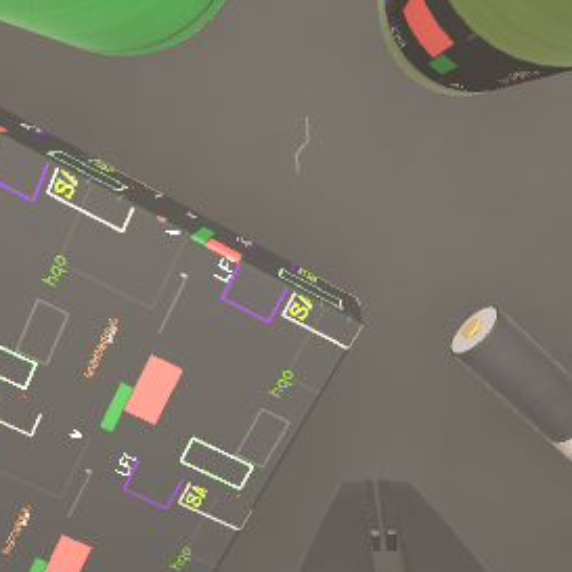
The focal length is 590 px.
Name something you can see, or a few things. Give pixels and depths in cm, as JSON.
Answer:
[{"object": "battery", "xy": [550, 399], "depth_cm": 15.4}]

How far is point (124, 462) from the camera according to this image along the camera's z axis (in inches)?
6.23

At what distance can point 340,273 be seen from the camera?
0.553ft

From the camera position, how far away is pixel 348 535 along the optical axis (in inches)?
3.74

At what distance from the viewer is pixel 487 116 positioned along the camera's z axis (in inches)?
6.12

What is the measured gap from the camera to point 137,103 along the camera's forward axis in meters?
0.161

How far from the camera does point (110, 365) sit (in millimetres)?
151

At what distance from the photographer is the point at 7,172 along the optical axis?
0.463ft
